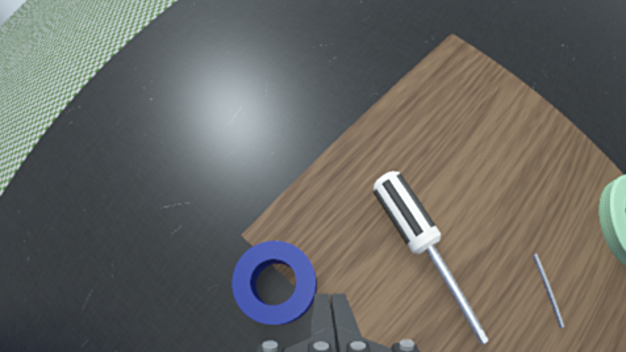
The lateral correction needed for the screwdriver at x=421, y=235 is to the right.
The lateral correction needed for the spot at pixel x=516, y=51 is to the right.
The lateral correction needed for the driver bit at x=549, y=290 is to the right.
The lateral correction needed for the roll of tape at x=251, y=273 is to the left.
